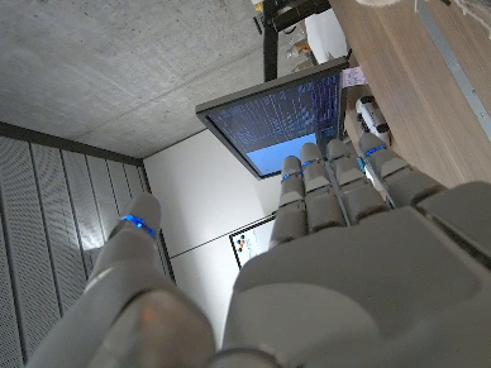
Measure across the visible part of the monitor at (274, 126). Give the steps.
Actual size ≈ 36.3 cm
Opposite edges: (224, 144), (344, 103)
Apparent size = sqrt((344 - 224)^2 + (144 - 103)^2) = 127 px
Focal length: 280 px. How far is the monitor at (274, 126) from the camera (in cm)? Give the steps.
Depth = focal length * actual size / apparent size = 280 * 36.3 / 127 = 80.0 cm
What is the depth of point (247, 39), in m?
1.632
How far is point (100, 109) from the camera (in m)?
1.683
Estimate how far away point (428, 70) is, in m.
0.358
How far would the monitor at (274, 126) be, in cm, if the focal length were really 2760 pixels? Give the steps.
Depth = focal length * actual size / apparent size = 2760 * 36.3 / 127 = 788.9 cm
